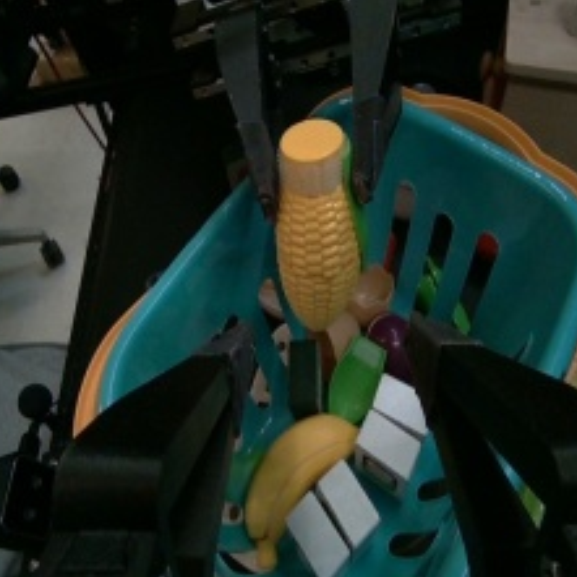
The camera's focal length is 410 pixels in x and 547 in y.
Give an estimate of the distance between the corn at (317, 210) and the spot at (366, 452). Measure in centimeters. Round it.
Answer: Around 14 centimeters.
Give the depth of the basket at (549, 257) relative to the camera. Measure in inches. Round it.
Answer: Roughly 8 inches from the viewpoint.
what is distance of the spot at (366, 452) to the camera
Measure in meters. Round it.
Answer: The depth is 0.25 meters.
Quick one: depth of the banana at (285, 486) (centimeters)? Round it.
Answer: It's about 25 centimeters away.
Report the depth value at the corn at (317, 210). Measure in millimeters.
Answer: The corn at (317, 210) sits about 170 millimeters away.
